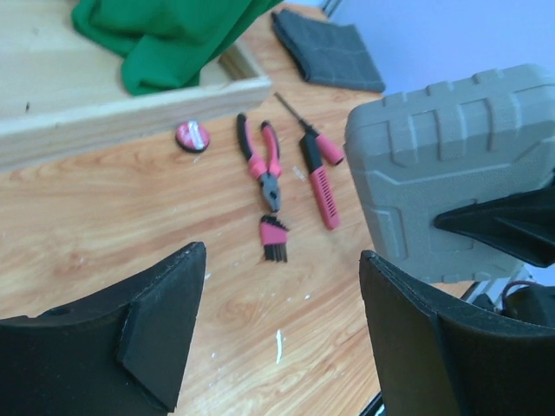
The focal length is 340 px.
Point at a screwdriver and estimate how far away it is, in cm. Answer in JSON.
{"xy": [332, 152], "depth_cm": 54.4}
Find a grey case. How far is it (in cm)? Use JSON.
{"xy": [436, 149], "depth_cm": 19.3}
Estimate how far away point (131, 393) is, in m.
0.080
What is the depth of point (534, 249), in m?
0.233
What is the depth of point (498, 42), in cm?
64.4
